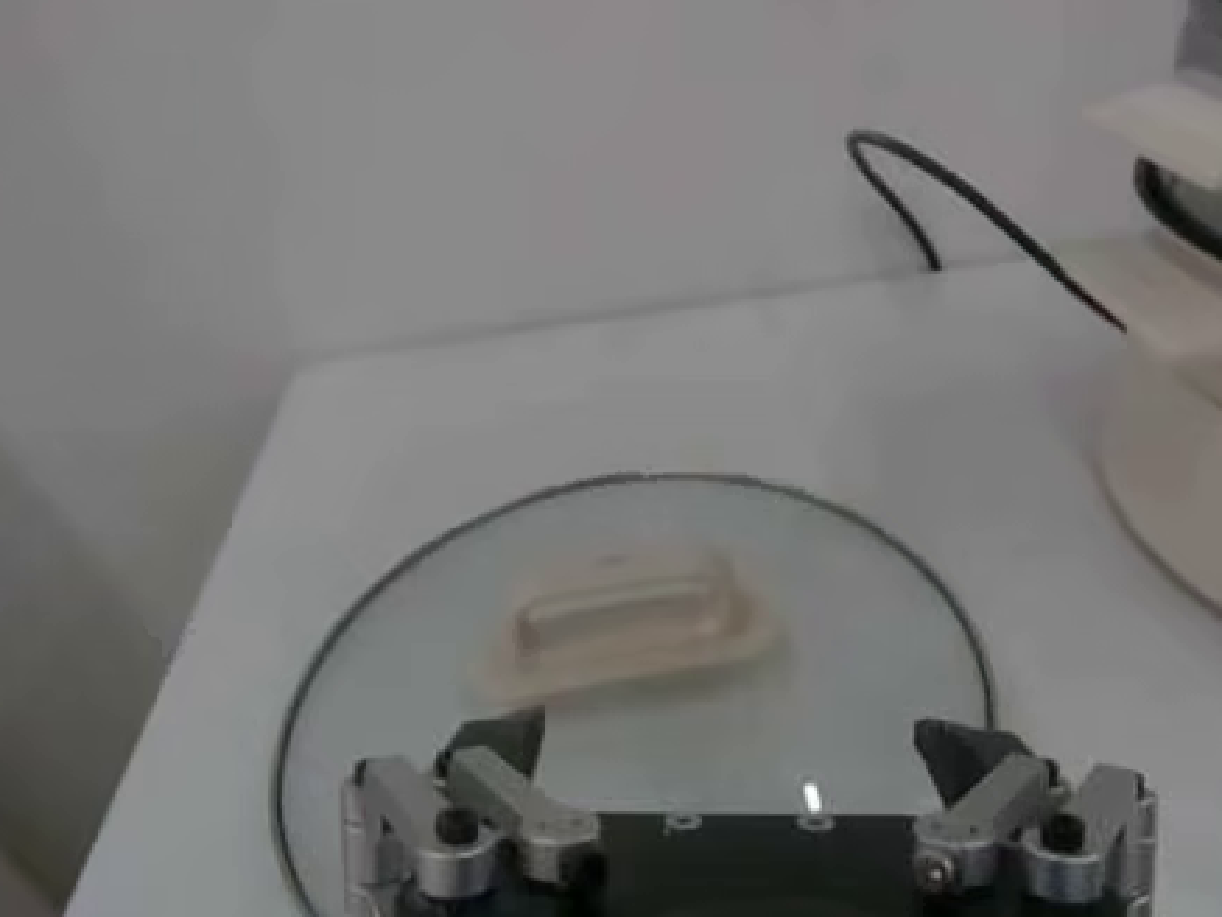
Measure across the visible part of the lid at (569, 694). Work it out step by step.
Actual span ≈ 28.0 cm
Edges: (277, 771), (948, 595)
Span in pixels = √((948 - 277)² + (771 - 595)²) = 694 px
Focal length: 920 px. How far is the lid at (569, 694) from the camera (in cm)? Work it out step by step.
Distance = focal length × actual span / span in pixels = 920 × 28.0 / 694 = 37.1 cm
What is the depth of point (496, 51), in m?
0.534
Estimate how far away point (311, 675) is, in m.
0.389
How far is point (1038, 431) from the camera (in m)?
0.492
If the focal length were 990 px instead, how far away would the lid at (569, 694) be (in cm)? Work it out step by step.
Distance = focal length × actual span / span in pixels = 990 × 28.0 / 694 = 39.9 cm
